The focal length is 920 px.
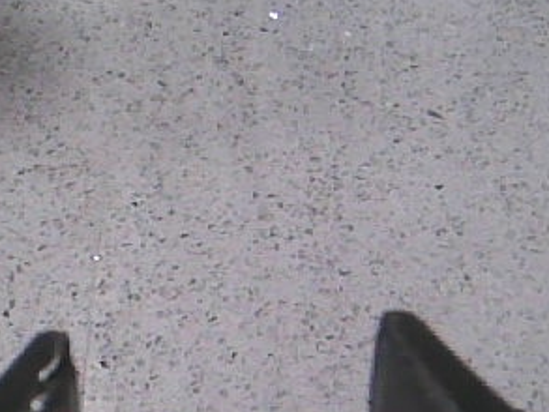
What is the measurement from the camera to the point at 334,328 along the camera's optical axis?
298 millimetres

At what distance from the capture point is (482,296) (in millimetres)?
305

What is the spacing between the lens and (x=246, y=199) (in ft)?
1.07

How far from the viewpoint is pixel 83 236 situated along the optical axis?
1.039 feet

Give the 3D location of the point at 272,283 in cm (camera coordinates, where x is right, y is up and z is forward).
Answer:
(-0.1, -2.6, 30.7)

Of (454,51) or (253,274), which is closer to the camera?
(253,274)

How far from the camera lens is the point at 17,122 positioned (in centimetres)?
34.5

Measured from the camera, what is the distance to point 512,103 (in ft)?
1.15

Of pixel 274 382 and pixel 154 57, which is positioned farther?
pixel 154 57

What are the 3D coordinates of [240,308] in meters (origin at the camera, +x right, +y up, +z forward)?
(-0.011, -0.033, 0.302)

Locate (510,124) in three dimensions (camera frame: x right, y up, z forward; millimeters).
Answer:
(87, 30, 345)

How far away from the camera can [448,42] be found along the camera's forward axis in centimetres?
37.0

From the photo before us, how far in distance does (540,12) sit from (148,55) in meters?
0.16

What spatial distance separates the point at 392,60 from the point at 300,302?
11.4 cm

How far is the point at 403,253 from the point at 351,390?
0.172 feet

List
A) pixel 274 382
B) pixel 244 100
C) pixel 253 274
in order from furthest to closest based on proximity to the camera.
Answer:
pixel 244 100
pixel 253 274
pixel 274 382

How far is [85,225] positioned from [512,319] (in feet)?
0.47

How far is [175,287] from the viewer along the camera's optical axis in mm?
306

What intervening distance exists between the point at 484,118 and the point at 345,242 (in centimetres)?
7.6

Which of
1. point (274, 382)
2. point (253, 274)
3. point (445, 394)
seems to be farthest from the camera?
point (253, 274)

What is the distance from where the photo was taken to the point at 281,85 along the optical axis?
35.7 cm

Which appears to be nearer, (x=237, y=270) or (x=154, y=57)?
(x=237, y=270)

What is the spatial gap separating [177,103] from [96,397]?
119mm
